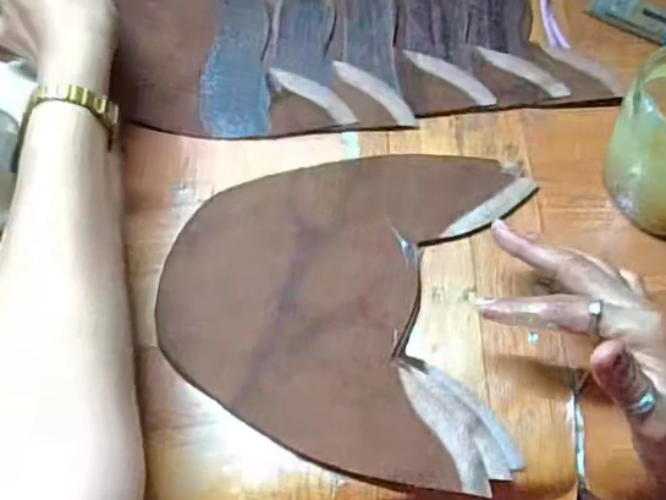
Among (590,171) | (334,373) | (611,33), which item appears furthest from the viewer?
(611,33)

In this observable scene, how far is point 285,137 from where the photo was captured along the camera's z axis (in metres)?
0.503

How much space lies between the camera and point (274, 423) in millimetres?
409

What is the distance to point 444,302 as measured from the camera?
428mm

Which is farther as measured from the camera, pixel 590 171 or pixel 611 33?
pixel 611 33

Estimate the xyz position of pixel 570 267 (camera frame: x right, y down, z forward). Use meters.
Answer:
(0.130, 0.010, 0.369)

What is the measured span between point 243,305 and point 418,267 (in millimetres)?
111

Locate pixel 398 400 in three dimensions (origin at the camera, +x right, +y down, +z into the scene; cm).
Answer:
(3.8, 8.6, 39.8)

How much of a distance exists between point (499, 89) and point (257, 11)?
0.201 meters

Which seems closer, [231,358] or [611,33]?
[231,358]

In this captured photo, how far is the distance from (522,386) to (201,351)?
0.192 meters

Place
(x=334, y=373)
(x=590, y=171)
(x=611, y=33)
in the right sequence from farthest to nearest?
(x=611, y=33) → (x=590, y=171) → (x=334, y=373)

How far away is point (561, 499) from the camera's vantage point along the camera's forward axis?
38.0 centimetres

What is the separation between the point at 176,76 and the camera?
52.5 cm

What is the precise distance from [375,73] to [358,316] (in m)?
0.196

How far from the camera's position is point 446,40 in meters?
0.528

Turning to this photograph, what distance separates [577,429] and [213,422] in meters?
0.209

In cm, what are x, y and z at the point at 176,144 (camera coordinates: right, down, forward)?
(-11.0, -7.5, 51.1)

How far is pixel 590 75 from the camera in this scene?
49.2 centimetres

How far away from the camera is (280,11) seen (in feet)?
1.813

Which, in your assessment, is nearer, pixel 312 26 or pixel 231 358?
pixel 231 358

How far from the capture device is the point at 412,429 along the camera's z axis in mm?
390

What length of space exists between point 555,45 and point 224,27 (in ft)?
0.841
